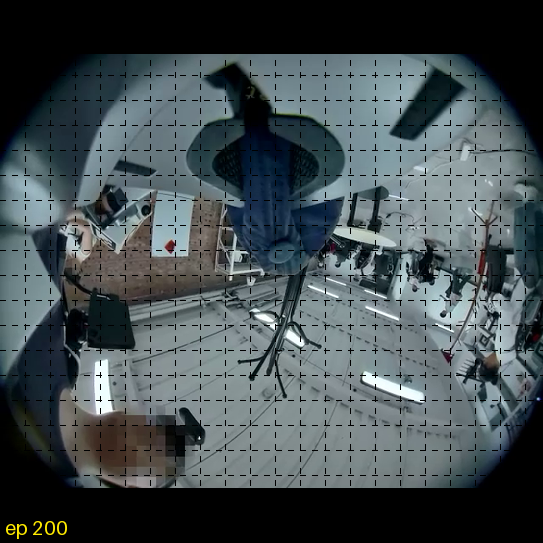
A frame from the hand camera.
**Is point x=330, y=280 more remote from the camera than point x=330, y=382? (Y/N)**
Y

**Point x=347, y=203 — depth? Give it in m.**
2.15

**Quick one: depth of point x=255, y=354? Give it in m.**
1.89

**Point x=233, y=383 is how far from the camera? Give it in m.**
1.32

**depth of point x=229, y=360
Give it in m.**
1.67

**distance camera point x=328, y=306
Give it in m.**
3.97

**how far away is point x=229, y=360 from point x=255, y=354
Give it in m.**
0.42

